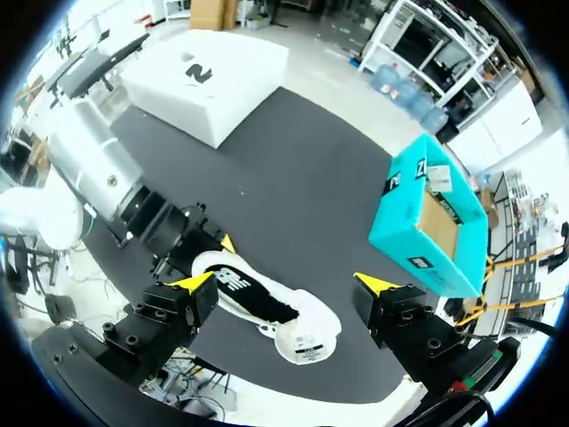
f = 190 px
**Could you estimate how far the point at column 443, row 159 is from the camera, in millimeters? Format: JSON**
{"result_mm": 368}

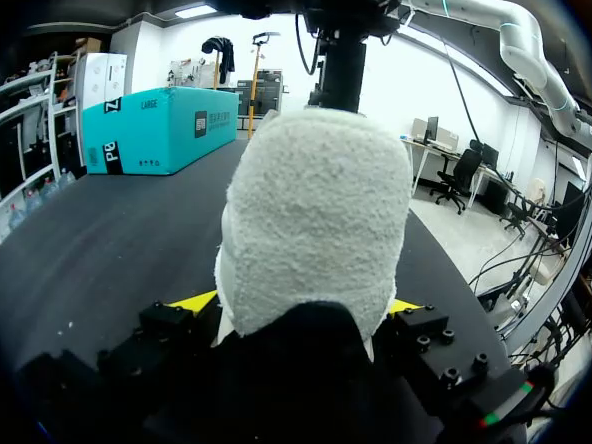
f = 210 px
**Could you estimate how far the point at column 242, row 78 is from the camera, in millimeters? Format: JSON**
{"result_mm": 2352}

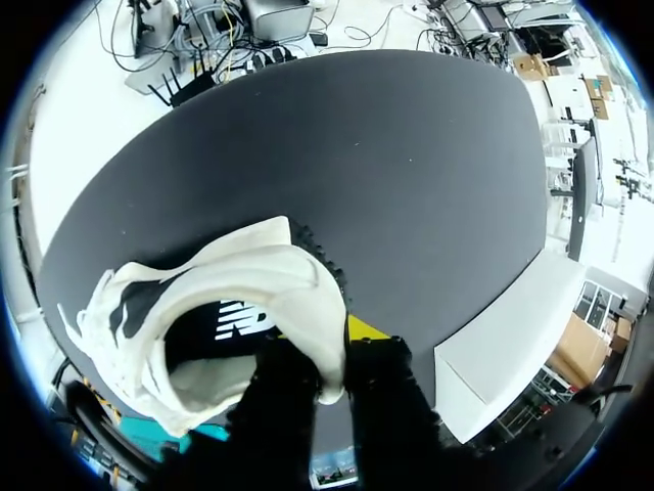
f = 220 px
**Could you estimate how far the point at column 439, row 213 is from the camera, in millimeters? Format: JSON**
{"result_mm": 221}

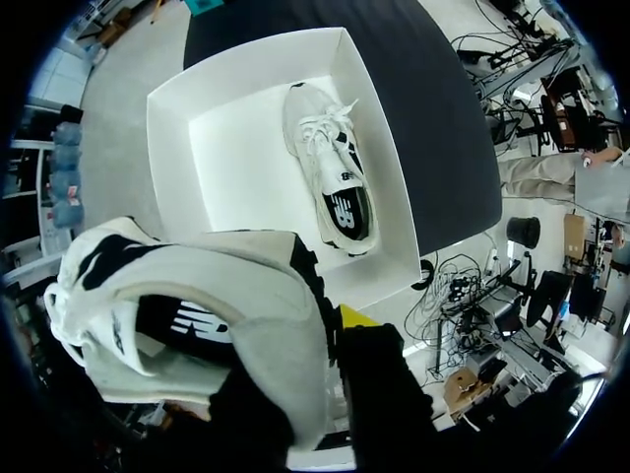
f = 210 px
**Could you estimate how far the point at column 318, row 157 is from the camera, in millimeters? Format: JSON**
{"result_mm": 263}

